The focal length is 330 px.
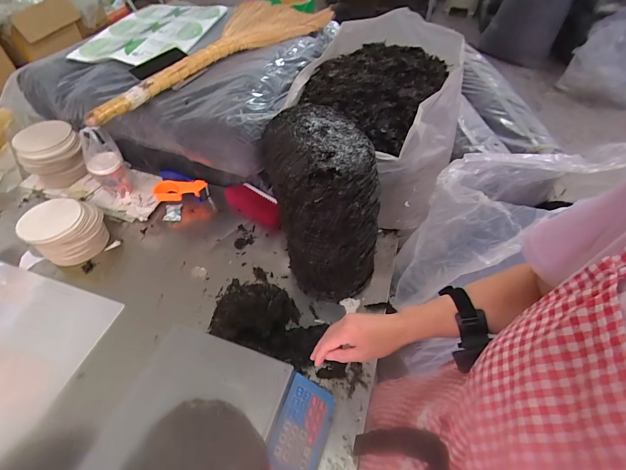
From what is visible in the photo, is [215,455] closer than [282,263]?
Yes

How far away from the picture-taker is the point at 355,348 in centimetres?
46.1

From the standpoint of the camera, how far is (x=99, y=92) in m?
0.88

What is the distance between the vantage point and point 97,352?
68.6 cm

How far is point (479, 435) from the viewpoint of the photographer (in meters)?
0.24

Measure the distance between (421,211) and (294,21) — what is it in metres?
0.73

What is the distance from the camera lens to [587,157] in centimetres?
85.3

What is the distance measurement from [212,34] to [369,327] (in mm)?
1107

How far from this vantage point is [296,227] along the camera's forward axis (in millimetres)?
638

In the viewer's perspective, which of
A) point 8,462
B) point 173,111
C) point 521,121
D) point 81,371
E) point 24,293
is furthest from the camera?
point 521,121

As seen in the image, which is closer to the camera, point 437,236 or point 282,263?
point 437,236

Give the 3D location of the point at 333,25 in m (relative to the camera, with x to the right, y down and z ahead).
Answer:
(0.067, -0.685, 1.081)

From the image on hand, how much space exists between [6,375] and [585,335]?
4.319ft

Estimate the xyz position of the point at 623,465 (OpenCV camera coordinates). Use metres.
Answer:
(0.154, 0.114, 0.163)

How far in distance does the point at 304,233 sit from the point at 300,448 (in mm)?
350

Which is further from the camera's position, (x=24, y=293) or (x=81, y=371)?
(x=24, y=293)

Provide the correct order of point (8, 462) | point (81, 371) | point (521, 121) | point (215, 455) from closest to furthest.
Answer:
1. point (215, 455)
2. point (8, 462)
3. point (81, 371)
4. point (521, 121)

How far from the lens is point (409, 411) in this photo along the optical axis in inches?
17.77

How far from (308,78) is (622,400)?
3.070ft

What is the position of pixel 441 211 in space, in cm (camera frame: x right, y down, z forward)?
(25.8, -4.7, 66.1)

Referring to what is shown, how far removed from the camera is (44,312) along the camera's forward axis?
39.38 inches

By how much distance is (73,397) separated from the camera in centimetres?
63.9

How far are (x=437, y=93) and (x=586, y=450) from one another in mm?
795
